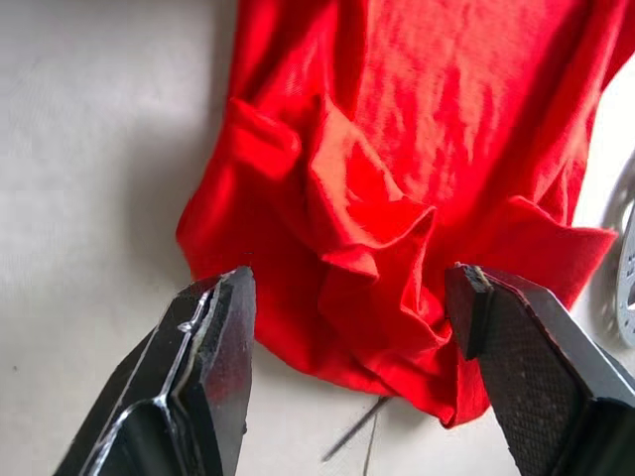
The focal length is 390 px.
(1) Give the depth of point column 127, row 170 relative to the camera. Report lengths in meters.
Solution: 0.116
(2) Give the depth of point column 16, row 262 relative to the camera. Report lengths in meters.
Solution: 0.110
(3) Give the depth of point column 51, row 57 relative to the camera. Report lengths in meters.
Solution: 0.100
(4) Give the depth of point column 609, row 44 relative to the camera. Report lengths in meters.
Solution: 0.190
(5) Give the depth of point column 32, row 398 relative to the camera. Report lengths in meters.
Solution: 0.123
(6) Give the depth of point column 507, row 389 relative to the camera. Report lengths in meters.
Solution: 0.078
